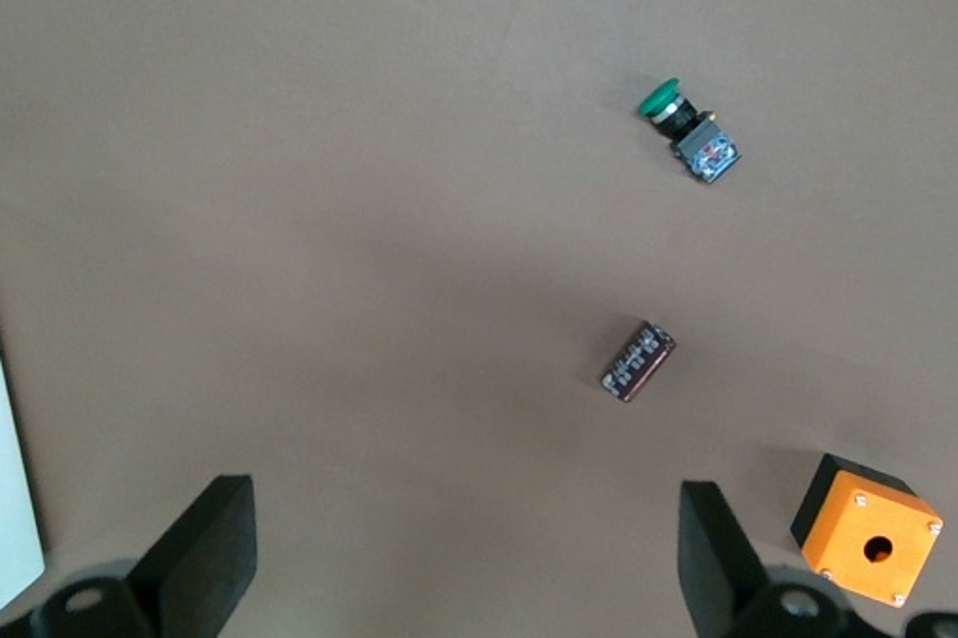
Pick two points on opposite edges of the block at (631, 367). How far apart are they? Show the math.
Physical size ≈ 6.7 cm
Endpoints: (610, 394), (663, 329)
Size in the image = √((663 - 610)² + (394 - 329)²) = 84 px
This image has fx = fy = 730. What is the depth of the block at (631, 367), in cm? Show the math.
Depth = focal length × physical size / size in the image = 730 × 6.7 / 84 = 58.2 cm
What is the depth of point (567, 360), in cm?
59.7
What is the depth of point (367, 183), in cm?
58.7
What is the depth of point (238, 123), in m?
0.586
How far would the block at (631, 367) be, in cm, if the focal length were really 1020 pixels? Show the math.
Depth = focal length × physical size / size in the image = 1020 × 6.7 / 84 = 81.4 cm
